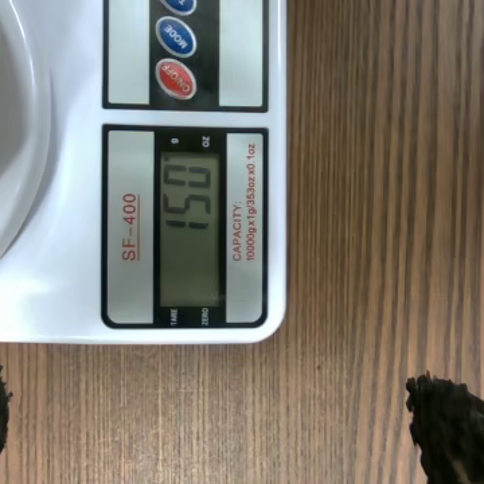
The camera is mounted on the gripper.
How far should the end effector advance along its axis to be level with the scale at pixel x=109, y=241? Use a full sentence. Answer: Ignoring sideways offset, the scale at pixel x=109, y=241 is ahead of the fingertips along the gripper's axis by 60 millimetres.
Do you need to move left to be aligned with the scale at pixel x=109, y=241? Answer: yes
